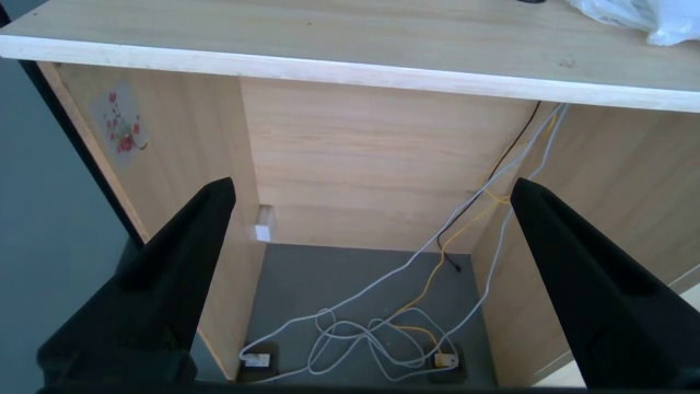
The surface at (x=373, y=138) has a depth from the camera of 1009 mm.
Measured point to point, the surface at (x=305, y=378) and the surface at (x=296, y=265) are 382 mm apart.
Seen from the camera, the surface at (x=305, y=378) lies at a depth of 1117 mm.
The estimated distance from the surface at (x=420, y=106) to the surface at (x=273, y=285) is 780 mm.
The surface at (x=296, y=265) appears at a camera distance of 1328 mm.
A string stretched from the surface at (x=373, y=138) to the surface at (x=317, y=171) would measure 205 mm.
